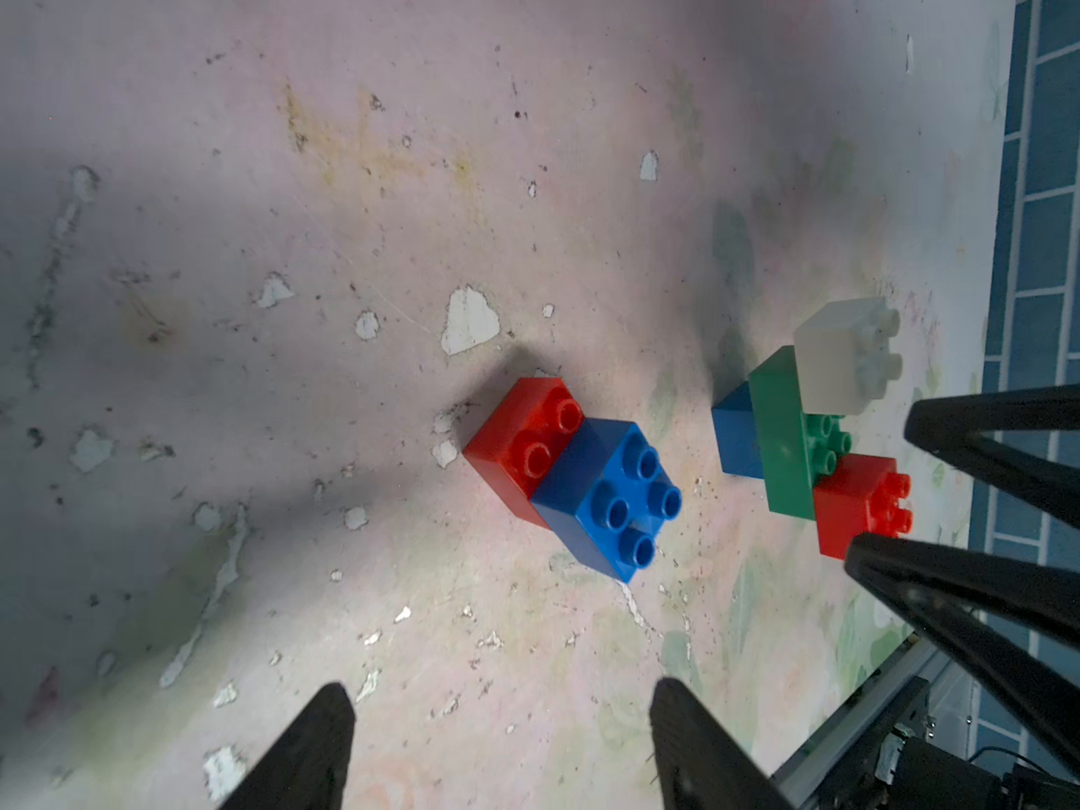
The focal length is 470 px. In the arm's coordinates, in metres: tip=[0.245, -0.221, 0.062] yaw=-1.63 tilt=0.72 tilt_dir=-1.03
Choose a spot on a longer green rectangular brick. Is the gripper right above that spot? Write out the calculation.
Longer green rectangular brick: pixel (803, 443)
Going straight down, the gripper lands at: (400, 595)
Gap right in the image ~ 0.154 m
Gap up in the image ~ 0.033 m
Image right, in the arm's axes = (cos(yaw), sin(yaw)) = (cos(-1.63), sin(-1.63)) = (-0.059, -0.998)
Image up, in the arm's axes = (-sin(yaw), cos(yaw)) = (0.998, -0.059)
Move = gap right * image right + gap up * image up = 0.154 * (-0.059, -0.998) + 0.033 * (0.998, -0.059) = (0.024, -0.156) m
Goal = tip + move = (0.245, -0.221) + (0.024, -0.156) = (0.269, -0.377) m
Distance to move = sqrt(0.024**2 + (-0.156)**2) = 0.158 m
Lined up (within 0.02 m)? 0.158 >= 0.02, so no
